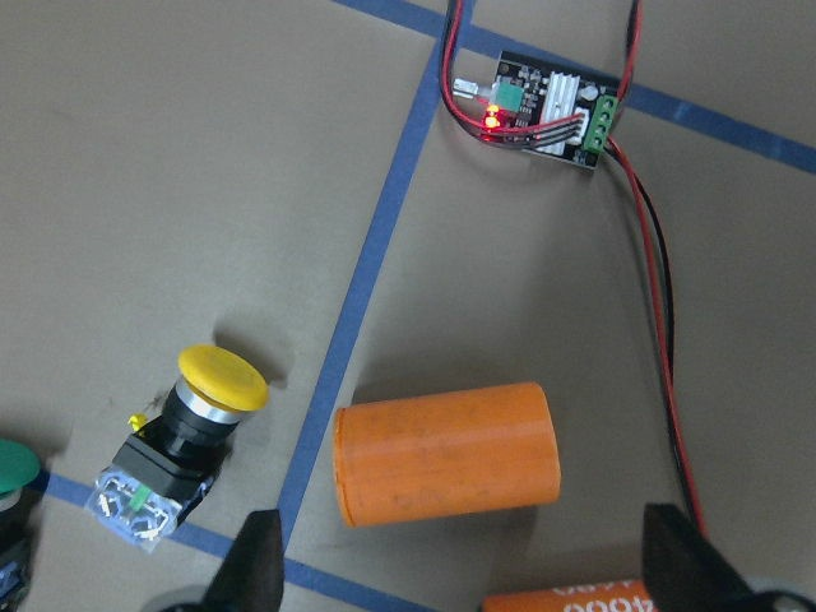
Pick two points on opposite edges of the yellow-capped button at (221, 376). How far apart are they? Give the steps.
True size ≈ 3.6 cm
Edge pixels: (179, 358), (267, 397)
Size in pixels = √((267 − 179)² + (397 − 358)²) = 96 px
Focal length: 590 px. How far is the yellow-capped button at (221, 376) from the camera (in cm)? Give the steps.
Distance from the camera = focal length × true size ÷ size in pixels = 590 × 3.6 ÷ 96 = 22.1 cm
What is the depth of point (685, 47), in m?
0.24
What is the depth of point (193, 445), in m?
0.23
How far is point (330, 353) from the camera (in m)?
0.25
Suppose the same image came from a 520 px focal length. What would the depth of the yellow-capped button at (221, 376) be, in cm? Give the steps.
Distance from the camera = focal length × true size ÷ size in pixels = 520 × 3.6 ÷ 96 = 19.5 cm
